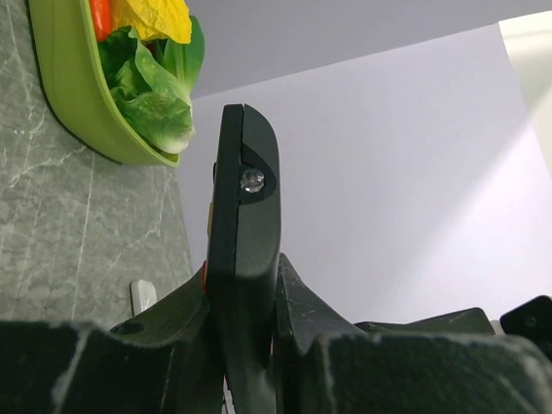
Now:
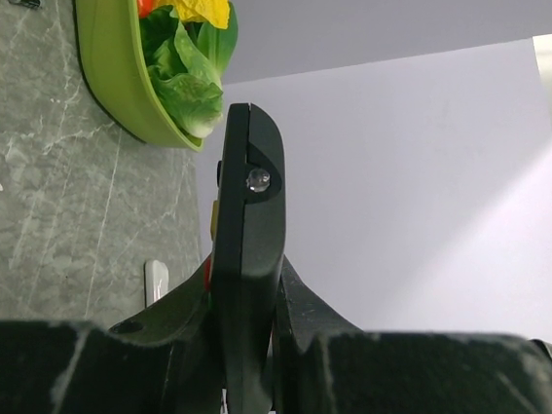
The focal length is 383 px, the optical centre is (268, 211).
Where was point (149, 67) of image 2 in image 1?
[112, 89]
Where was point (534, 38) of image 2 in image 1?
[500, 23]
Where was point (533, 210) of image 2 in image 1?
[517, 192]
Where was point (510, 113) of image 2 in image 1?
[484, 98]
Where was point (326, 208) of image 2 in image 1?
[312, 210]
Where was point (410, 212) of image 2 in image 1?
[395, 206]
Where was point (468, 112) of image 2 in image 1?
[443, 101]
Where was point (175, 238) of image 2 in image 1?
[162, 255]
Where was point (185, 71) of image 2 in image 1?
[149, 90]
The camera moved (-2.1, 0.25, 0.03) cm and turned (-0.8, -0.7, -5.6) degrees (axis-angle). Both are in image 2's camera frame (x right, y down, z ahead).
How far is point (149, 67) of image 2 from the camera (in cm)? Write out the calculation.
In image 1: (112, 89)
Lens distortion: small
With the camera's turn undone = (112, 89) rotated by (0.8, 0.7, 5.6) degrees = (130, 69)
Disparity in x = 130 − 149 = -19 px
Pixels from centre = 130 − 268 = -138 px
Depth = (focal length × move right − pixels from centre × move ahead) ÷ disparity = (383 × (-2.1) − (-138) × 0.03) ÷ (-19) = (-804.3 − (-4.14)) ÷ (-19) = -800.16 ÷ (-19) = 42.1 cm
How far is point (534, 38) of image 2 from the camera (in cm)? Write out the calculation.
In image 1: (500, 23)
Lens distortion: small
With the camera's turn undone = (500, 23) rotated by (0.8, 0.7, 5.6) degrees = (526, 39)
Disparity in x = 526 − 534 = -8 px, too small to triangulate
Depth ≈ 95.5 cm
